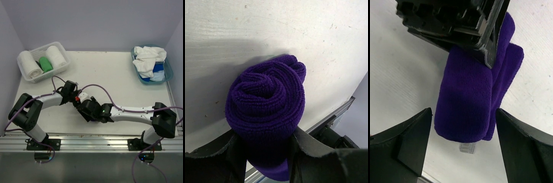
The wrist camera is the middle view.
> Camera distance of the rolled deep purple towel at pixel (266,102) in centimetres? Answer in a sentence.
It's roughly 9.3cm from the lens.
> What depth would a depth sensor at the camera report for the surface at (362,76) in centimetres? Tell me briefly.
Around 55.1cm.
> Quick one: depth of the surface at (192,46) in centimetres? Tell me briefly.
About 9.2cm from the camera.
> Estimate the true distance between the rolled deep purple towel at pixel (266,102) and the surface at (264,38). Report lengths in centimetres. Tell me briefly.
About 6.4cm apart.
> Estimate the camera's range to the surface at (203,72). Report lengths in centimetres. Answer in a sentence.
The camera is 10.6cm from the surface at (203,72).
